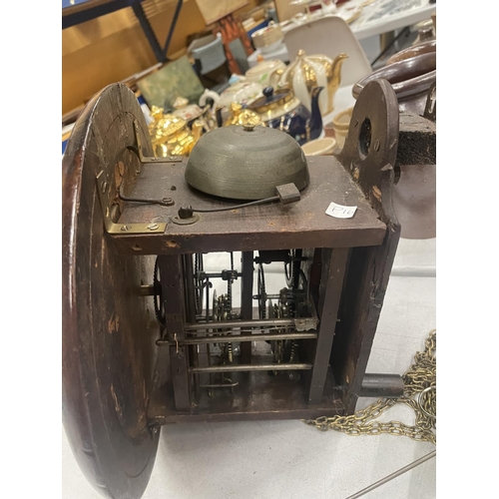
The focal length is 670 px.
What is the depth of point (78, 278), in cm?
76.1
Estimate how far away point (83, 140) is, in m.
0.790
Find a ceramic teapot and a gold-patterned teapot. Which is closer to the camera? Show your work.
Ceramic teapot: pixel (289, 113), depth ≈ 164.4 cm
Gold-patterned teapot: pixel (314, 78), depth ≈ 181.1 cm
Compare the depths: 164.4 < 181.1
Closer to the camera: ceramic teapot
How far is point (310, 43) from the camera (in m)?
2.249
